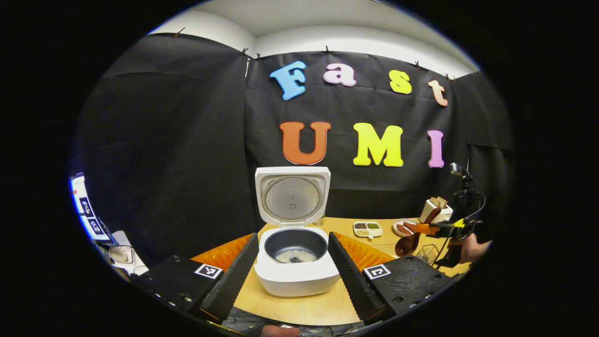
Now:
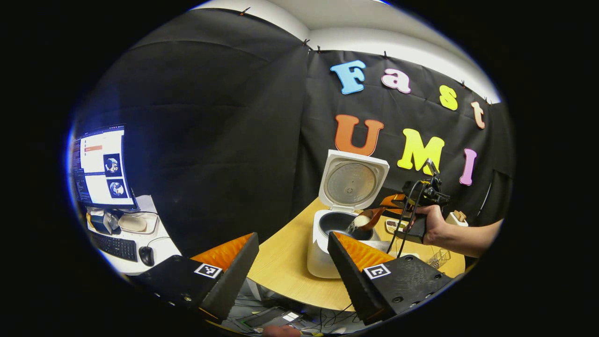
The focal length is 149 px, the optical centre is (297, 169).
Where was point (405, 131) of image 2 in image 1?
[356, 126]
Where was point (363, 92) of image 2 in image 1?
[305, 94]
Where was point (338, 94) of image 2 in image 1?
[279, 101]
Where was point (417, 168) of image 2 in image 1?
[377, 162]
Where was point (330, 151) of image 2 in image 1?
[258, 170]
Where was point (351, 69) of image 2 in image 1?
[290, 72]
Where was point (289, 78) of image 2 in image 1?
[227, 93]
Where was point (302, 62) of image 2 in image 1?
[240, 74]
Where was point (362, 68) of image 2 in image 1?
[302, 69]
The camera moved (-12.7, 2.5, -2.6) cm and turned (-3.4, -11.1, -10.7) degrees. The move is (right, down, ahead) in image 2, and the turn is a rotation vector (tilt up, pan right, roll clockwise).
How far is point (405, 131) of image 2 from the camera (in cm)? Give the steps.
Match in image 1: (356, 126)
Lens distortion: too large to triangulate
Depth ~ 71.0 cm
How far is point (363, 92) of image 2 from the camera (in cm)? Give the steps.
Match in image 1: (305, 94)
Lens distortion: too large to triangulate
Depth ~ 78.4 cm
